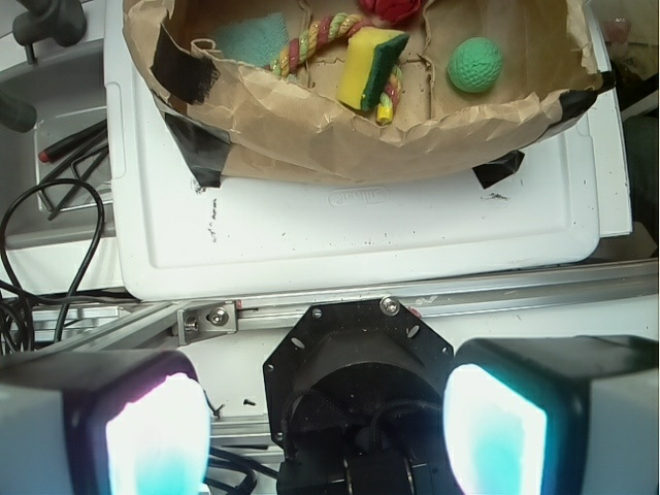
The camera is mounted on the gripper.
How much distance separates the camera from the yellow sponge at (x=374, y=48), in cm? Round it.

23

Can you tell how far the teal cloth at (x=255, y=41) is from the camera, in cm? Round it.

28

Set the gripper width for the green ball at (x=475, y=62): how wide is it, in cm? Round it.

4

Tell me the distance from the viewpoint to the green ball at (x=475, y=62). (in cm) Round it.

25

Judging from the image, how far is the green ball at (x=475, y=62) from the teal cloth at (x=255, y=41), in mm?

177

